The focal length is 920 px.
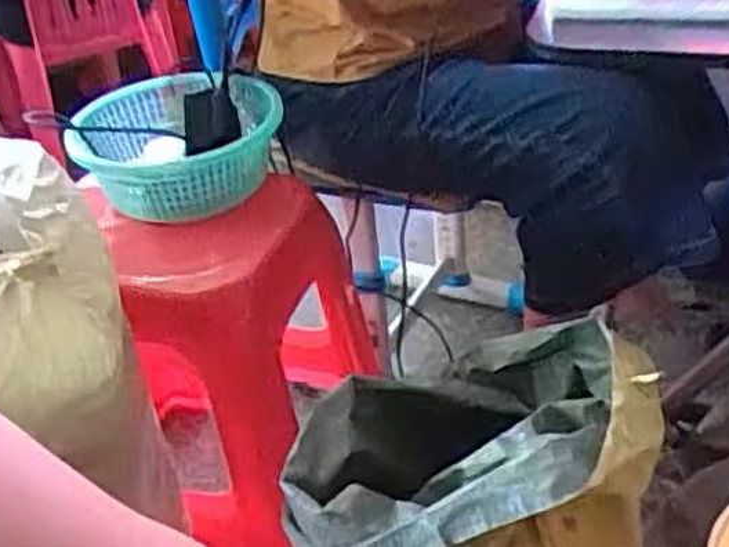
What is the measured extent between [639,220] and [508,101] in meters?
0.221

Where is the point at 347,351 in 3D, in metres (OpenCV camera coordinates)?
(-0.025, 0.114, 1.343)

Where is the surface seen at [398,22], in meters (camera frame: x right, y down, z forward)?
(0.040, -0.294, 1.080)

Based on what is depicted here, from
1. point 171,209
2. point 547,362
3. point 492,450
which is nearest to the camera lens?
point 492,450

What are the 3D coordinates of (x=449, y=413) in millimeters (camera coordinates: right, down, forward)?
(80, 132, 867)

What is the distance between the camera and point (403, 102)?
3.517 feet

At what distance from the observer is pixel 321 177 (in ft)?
4.038

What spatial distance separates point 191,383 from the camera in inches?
39.71

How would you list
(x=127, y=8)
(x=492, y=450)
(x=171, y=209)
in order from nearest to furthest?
(x=492, y=450)
(x=171, y=209)
(x=127, y=8)

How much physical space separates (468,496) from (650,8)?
0.465m

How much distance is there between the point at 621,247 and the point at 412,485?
484 millimetres

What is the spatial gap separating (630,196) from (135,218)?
22.37 inches

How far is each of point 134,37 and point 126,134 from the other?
4.696 feet

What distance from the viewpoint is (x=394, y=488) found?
77.7 cm

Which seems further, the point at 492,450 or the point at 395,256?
the point at 395,256

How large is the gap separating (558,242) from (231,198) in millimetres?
407

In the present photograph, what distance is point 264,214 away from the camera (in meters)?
1.049

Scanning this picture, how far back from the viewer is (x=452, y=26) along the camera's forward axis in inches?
41.91

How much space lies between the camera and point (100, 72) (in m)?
2.480

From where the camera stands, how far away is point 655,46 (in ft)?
2.703

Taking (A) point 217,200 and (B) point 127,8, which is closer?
(A) point 217,200

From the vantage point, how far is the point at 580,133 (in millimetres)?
1030

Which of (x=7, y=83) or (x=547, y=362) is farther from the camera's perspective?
(x=7, y=83)
